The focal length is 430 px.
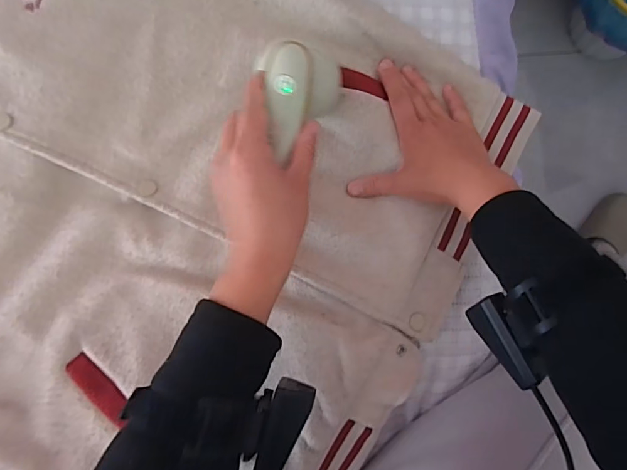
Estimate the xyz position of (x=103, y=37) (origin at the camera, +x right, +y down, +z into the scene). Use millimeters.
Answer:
(-182, -180, 418)

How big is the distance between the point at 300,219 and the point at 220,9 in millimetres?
227

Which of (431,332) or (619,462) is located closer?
(619,462)

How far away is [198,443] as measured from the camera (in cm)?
30.0

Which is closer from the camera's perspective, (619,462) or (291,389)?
(619,462)

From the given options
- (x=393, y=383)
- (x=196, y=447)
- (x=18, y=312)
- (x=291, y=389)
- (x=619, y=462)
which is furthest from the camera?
(x=18, y=312)

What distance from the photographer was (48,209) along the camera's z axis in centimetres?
45.2

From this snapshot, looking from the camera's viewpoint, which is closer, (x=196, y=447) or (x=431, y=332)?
(x=196, y=447)

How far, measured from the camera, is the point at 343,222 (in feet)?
1.349

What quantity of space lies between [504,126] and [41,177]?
43.2 cm

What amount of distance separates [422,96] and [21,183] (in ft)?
1.219

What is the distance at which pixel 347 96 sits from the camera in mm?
400

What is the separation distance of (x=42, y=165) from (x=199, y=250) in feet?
0.509

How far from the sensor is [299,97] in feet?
1.130

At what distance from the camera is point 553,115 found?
1.074m

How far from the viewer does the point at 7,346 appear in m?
0.447

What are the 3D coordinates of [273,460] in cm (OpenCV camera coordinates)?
(-2.3, 15.6, 33.0)

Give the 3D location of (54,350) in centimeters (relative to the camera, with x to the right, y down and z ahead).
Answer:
(-21.4, 9.6, 43.6)

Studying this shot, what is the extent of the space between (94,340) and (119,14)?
0.960ft

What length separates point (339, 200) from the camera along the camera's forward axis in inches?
16.58

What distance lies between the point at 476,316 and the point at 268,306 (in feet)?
0.515

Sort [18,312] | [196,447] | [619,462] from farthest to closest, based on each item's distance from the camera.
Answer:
[18,312] > [196,447] > [619,462]

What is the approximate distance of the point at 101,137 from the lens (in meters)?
0.427
